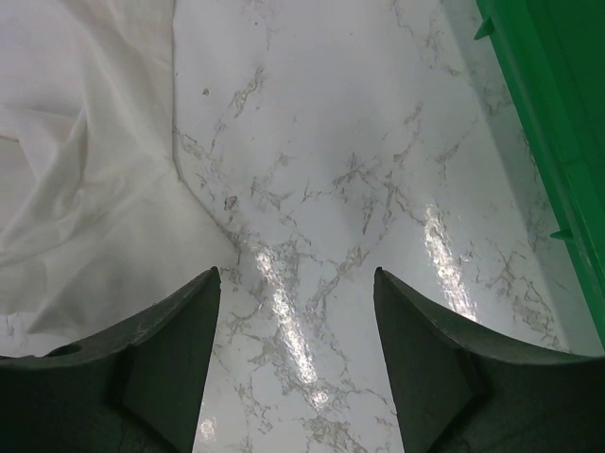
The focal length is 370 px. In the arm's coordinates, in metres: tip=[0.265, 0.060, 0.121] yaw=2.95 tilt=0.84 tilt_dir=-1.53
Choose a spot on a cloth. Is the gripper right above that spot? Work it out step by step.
Cloth: at (108, 233)
Where the gripper would land: (337, 249)
Offset right in the image ~ -0.185 m
Offset up in the image ~ 0.009 m
Image right, in the arm's axes = (cos(yaw), sin(yaw)) = (cos(2.95), sin(2.95)) = (-0.982, 0.190)
Image up, in the arm's axes = (-sin(yaw), cos(yaw)) = (-0.190, -0.982)
Move = offset right * image right + offset up * image up = -0.185 * (-0.982, 0.190) + 0.009 * (-0.190, -0.982) = (0.180, -0.044) m
Goal = tip + move = (0.265, 0.060) + (0.180, -0.044) = (0.445, 0.016) m
Length of the move = sqrt(0.180**2 + (-0.044)**2) = 0.185 m
Lined up (within 0.02 m)? 0.185 >= 0.02, so no
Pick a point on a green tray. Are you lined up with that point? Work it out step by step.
Green tray: at (570, 41)
Where the gripper would land: (337, 249)
Offset right in the image ~ 0.137 m
Offset up in the image ~ 0.124 m
Image right, in the arm's axes = (cos(yaw), sin(yaw)) = (cos(2.95), sin(2.95)) = (-0.982, 0.190)
Image up, in the arm's axes = (-sin(yaw), cos(yaw)) = (-0.190, -0.982)
Move = offset right * image right + offset up * image up = 0.137 * (-0.982, 0.190) + 0.124 * (-0.190, -0.982) = (-0.158, -0.096) m
Goal = tip + move = (0.265, 0.060) + (-0.158, -0.096) = (0.107, -0.036) m
Length of the move = sqrt((-0.158)**2 + (-0.096)**2) = 0.185 m
Lined up (within 0.02 m)? 0.185 >= 0.02, so no
